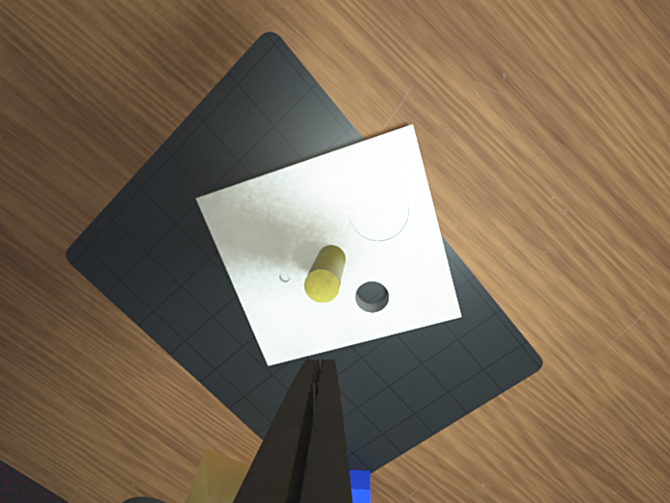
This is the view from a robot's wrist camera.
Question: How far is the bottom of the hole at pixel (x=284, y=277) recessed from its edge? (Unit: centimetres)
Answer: 0.5 cm

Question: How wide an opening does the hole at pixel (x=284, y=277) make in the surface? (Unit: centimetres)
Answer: 0.9 cm

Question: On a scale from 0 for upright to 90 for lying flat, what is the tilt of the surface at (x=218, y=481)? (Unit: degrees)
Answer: 0°

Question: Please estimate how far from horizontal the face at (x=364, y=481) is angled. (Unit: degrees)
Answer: 90°

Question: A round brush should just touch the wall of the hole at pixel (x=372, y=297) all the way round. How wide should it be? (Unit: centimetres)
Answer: 2.8 cm

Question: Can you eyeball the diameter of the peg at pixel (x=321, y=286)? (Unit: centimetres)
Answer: 2.3 cm

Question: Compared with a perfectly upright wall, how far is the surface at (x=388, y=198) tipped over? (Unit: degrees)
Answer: 90°

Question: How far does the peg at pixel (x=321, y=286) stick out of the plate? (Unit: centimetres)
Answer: 6.1 cm

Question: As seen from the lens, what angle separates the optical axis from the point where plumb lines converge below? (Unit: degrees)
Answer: 16°

